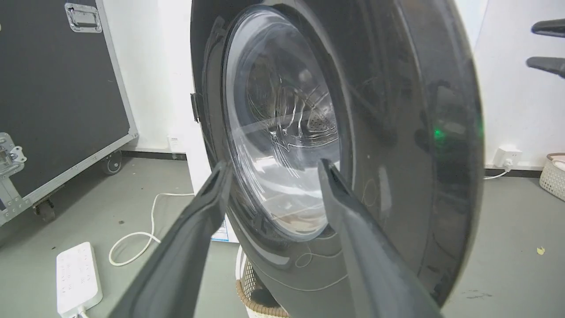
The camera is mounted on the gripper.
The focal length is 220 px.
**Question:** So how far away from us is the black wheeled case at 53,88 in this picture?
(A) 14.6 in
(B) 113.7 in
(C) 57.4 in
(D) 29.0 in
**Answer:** (D) 29.0 in

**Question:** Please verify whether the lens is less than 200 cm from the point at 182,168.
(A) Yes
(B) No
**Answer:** (A) Yes

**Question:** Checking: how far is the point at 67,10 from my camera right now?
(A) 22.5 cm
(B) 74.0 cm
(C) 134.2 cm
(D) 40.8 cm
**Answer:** (B) 74.0 cm

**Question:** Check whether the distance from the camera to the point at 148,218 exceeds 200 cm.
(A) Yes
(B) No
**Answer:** (B) No

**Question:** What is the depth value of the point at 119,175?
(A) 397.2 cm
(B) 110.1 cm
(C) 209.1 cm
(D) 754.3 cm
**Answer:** (B) 110.1 cm

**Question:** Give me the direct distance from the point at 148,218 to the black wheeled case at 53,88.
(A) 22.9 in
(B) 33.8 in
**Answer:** (A) 22.9 in

